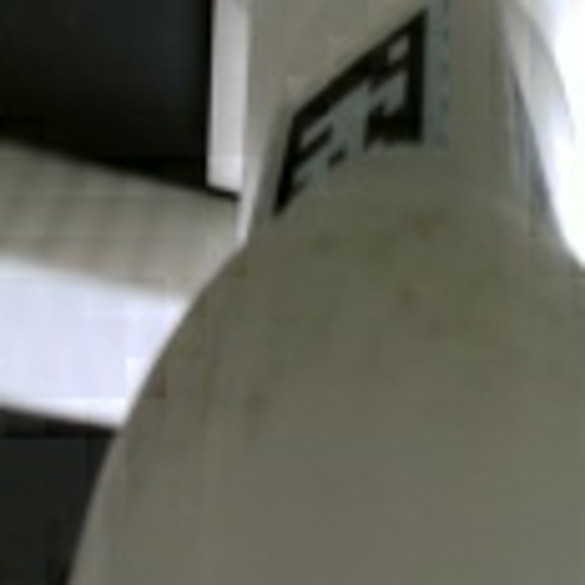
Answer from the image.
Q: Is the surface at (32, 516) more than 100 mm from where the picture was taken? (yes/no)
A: yes
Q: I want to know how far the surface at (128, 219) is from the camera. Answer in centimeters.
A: 18.4 cm
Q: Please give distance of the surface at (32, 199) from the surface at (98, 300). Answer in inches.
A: 1.0 in
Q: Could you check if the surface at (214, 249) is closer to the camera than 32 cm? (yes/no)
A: yes
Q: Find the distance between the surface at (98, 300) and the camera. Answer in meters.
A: 0.174 m
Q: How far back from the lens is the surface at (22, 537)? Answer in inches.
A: 9.1 in
